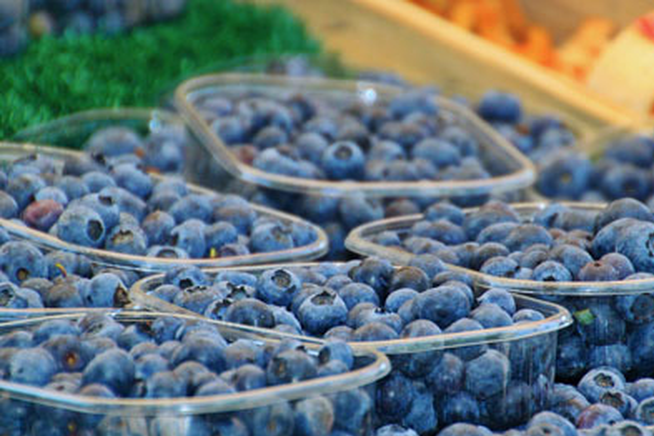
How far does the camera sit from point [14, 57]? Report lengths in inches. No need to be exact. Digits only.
28
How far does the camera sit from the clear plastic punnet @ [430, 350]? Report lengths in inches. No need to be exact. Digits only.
17
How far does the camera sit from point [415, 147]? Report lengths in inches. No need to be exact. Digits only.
25
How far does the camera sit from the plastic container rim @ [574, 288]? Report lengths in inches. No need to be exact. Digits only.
19
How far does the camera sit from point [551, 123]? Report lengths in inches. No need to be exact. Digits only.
29
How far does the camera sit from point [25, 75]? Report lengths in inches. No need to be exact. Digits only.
27
